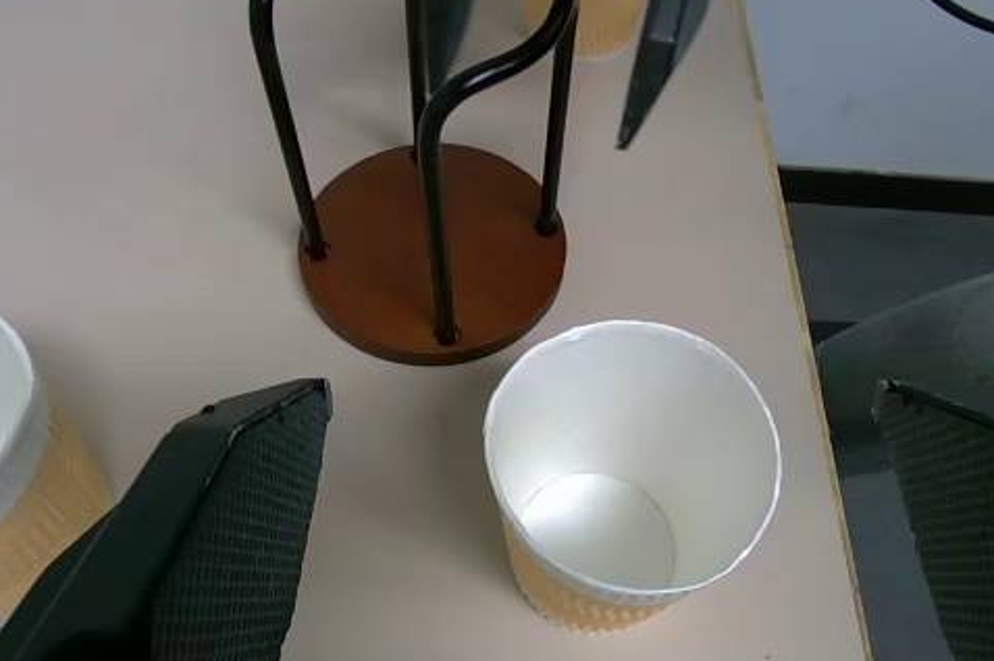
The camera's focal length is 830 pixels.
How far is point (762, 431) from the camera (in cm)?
21.3
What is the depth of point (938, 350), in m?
0.44
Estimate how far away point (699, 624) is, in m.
0.27
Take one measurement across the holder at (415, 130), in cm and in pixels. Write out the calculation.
Actual size ≈ 9.9 cm
Endpoints: (274, 123), (561, 138)
Apparent size = √((561 − 274)² + (138 − 123)²) = 287 px
